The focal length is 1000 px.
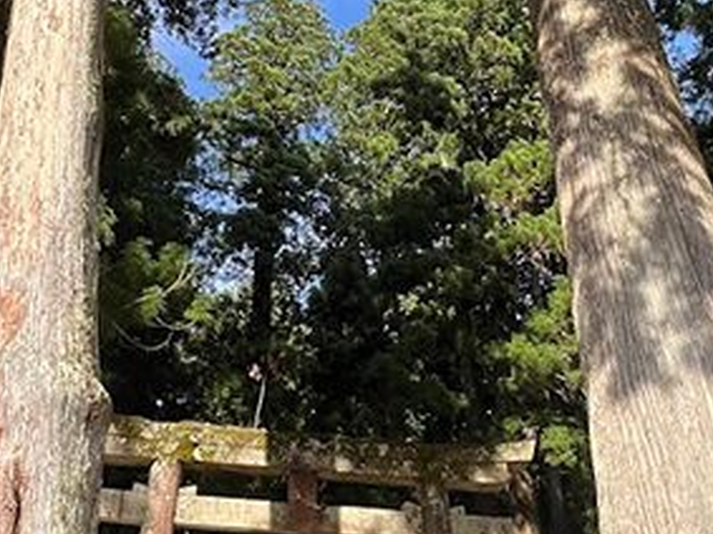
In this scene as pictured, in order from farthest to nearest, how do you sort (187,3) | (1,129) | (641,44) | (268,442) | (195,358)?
1. (195,358)
2. (187,3)
3. (268,442)
4. (641,44)
5. (1,129)

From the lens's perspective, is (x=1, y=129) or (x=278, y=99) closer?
(x=1, y=129)

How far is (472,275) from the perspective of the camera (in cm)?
1311

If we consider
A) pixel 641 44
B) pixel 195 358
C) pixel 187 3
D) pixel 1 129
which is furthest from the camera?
pixel 195 358

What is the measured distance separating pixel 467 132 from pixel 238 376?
486 centimetres

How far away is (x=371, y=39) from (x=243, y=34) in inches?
89.8

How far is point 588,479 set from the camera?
49.1 feet

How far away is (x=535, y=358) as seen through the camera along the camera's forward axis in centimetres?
1151

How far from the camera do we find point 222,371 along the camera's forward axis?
546 inches

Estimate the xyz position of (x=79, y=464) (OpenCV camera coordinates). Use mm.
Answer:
(-982, 701, 3438)

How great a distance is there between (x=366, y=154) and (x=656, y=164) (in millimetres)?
10495

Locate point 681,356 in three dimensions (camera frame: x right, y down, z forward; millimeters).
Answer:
(1262, 360, 3973)

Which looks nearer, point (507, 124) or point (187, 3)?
point (187, 3)

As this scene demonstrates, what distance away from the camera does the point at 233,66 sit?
53.9 ft

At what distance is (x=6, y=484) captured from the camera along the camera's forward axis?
3.24 meters

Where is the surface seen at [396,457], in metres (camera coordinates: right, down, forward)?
(0.34, 1.66, 8.61)

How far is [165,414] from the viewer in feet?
47.4

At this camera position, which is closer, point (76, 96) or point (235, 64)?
point (76, 96)

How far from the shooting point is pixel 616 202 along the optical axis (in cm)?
463

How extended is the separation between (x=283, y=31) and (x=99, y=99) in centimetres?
1302

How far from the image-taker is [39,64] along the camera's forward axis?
4596 mm

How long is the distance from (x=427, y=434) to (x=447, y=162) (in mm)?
3738

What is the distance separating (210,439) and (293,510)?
945 millimetres
